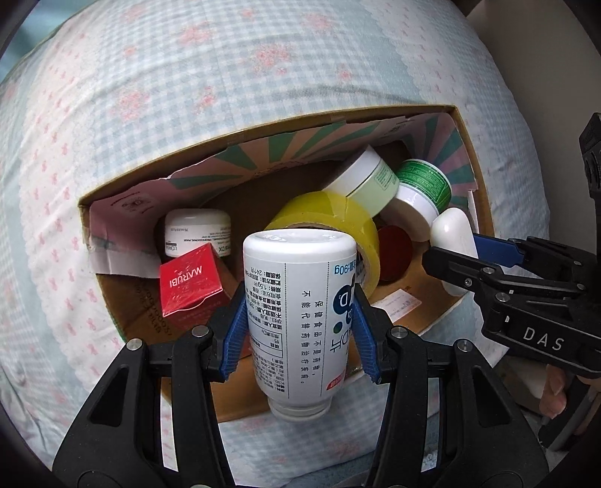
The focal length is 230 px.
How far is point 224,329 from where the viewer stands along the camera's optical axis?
3.14 inches

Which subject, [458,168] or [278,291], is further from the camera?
[458,168]

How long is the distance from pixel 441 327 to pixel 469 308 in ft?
0.235

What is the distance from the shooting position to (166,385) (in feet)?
0.362

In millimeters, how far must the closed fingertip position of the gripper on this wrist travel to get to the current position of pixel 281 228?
46

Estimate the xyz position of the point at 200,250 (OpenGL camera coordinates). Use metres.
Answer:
(-0.064, -0.013, -0.137)

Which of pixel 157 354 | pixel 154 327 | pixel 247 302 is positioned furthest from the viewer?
pixel 154 327

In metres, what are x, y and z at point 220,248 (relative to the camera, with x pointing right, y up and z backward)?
(-0.059, -0.013, -0.165)

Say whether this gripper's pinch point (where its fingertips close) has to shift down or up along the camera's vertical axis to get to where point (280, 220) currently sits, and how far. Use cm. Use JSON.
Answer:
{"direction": "up", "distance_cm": 4.1}

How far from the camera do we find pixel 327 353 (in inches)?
3.28

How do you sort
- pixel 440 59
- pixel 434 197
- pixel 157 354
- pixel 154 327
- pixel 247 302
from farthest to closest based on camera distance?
1. pixel 440 59
2. pixel 434 197
3. pixel 154 327
4. pixel 247 302
5. pixel 157 354

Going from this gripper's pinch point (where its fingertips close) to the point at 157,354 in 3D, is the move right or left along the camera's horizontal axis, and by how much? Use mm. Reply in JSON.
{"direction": "left", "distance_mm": 54}

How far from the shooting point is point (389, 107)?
0.465 feet

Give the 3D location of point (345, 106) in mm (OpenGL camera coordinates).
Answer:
(51, 141, -234)

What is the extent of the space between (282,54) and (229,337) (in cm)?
28.5

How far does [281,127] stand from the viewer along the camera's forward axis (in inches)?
4.96

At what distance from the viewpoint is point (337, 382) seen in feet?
0.298

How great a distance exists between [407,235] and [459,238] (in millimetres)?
85

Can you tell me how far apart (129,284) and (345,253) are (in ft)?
0.472

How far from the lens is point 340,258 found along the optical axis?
3.28 inches

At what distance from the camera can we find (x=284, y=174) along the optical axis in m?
0.214

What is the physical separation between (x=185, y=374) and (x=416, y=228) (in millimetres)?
211

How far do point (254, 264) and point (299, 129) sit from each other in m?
0.092

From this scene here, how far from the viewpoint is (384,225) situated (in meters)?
0.222

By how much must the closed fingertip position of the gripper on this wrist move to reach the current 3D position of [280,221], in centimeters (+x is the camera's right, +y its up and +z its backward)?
(-1.3, 4.1, -2.5)

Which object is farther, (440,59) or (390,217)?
(440,59)

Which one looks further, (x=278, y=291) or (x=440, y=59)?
(x=440, y=59)
